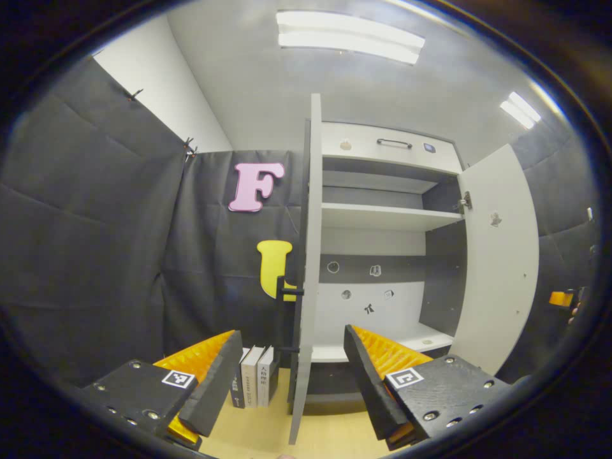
camera-to-spot at pixel (x=376, y=276) distance ... 610 mm
sensor-to-spot at pixel (x=357, y=254) distance ... 623 mm
the spot at pixel (x=453, y=148) camera depth ... 447 mm
the spot at pixel (x=370, y=287) depth beyond the spot at pixel (x=252, y=365) ... 262 mm
sensor-to-spot at pixel (x=421, y=151) distance ... 448 mm
measured depth of the spot at pixel (x=448, y=153) ... 444 mm
